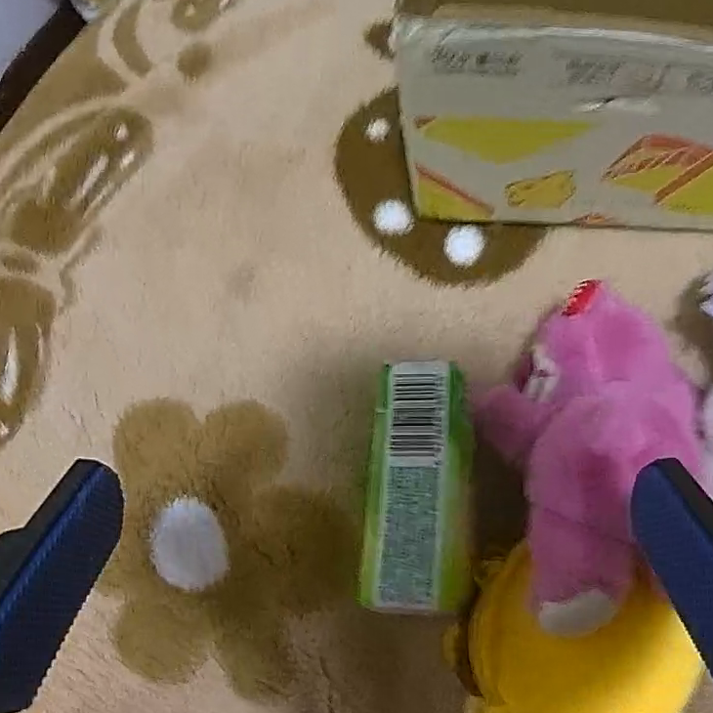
Question: Getting the green tissue pack to the pink plush at pixel (592, 426) means moving it which way on screen, right or left?
Answer: right

Question: For reaching the green tissue pack, does the yellow plush at pixel (582, 670) go up or down in the picture?
Answer: up

Question: The yellow plush at pixel (582, 670) stays put; if you carried the green tissue pack there, would you move it right or left across the image?
Answer: right

Question: Tell me whether the pink plush at pixel (592, 426) needs to go down or up in the image to reach the yellow plush at pixel (582, 670).
Answer: down

